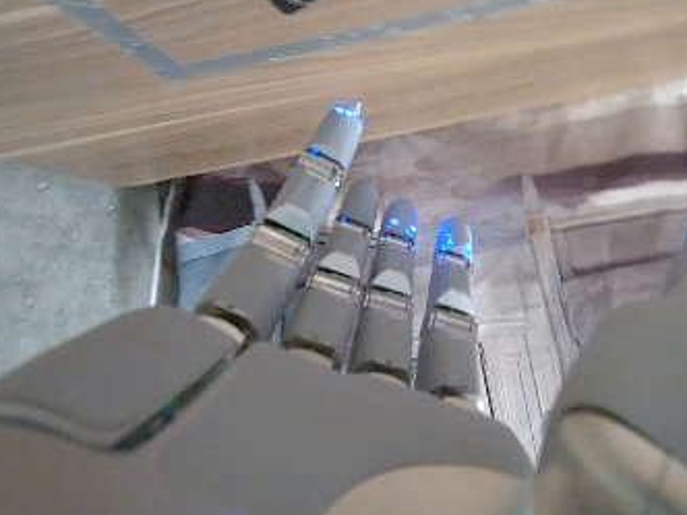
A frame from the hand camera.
From the camera's viewpoint, the closer of the spot at pixel (632, 162) and the spot at pixel (129, 100) is the spot at pixel (129, 100).
The additional distance from the camera to the spot at pixel (127, 120), beyond the spot at pixel (650, 17), is 0.09 m.
In camera coordinates, the spot at pixel (491, 58) has a depth of 0.38 m.
The distance from the camera to the spot at pixel (630, 226) comes out to 0.47 m.
Relative to the camera, the spot at pixel (365, 19) sits at a depth of 0.31 m.
The real-world distance between the spot at pixel (365, 19) and the spot at pixel (632, 162) is approximately 0.37 m.
The estimated distance from the spot at pixel (127, 120) to the spot at pixel (129, 100) is 0.04 m.
